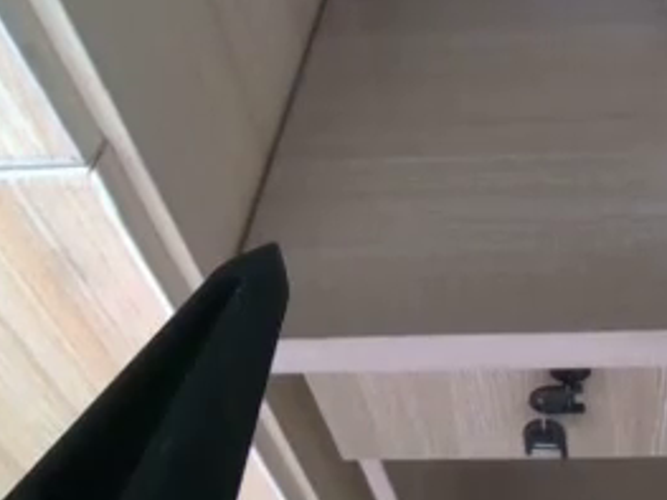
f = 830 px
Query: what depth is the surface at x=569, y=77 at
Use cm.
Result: Somewhere near 51.7 cm.
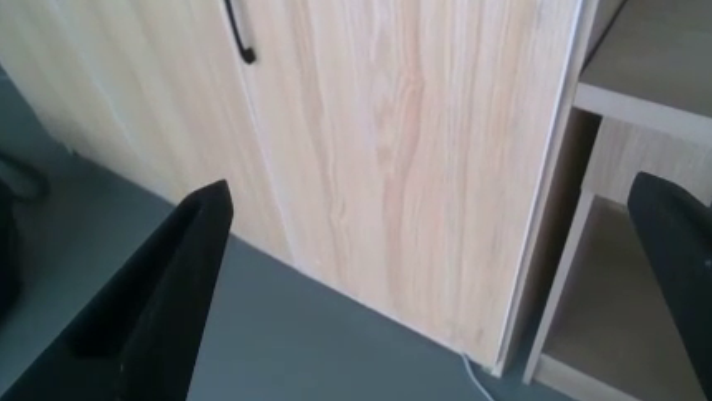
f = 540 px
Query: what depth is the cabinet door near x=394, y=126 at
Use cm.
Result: Somewhere near 66.9 cm.
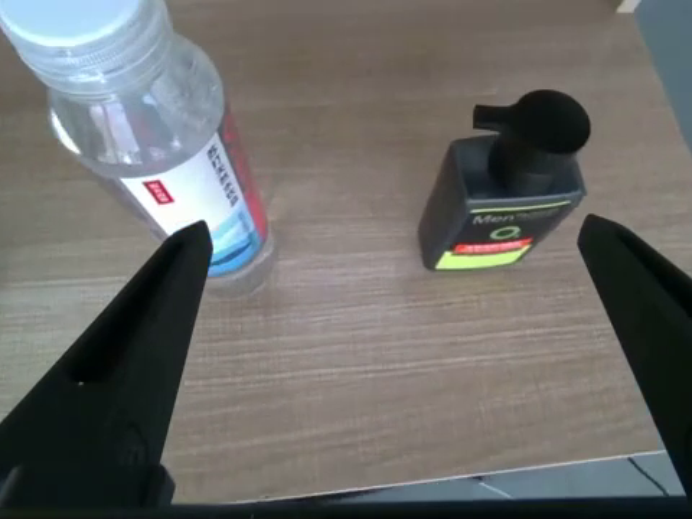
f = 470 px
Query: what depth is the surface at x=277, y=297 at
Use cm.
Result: Somewhere near 31.6 cm.
